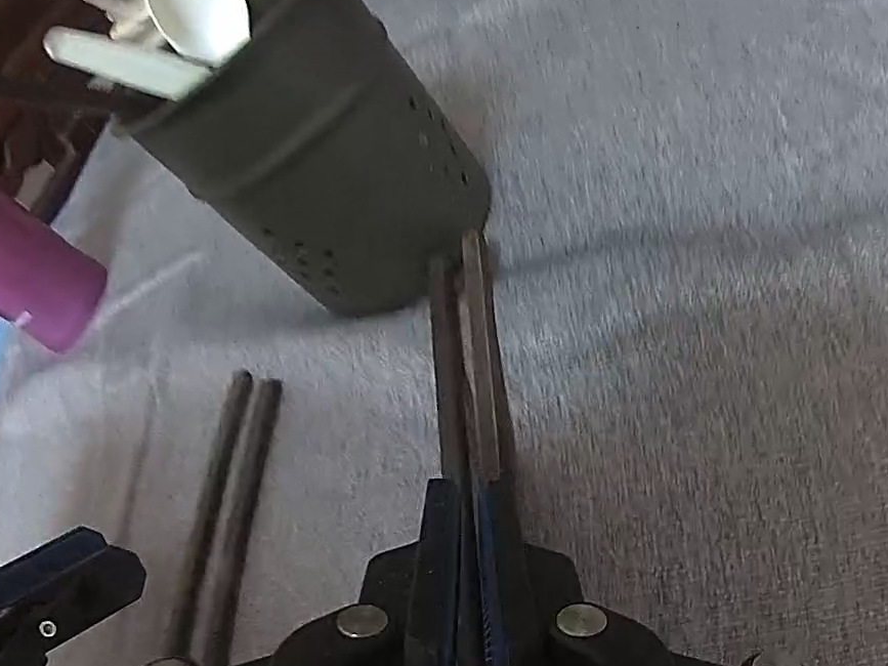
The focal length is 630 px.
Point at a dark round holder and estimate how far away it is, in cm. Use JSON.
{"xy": [316, 141], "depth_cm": 15.0}
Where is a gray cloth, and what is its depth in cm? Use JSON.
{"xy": [869, 132], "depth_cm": 14.9}
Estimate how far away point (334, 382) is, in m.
0.200
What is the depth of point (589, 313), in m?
0.167
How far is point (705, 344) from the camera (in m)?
0.146
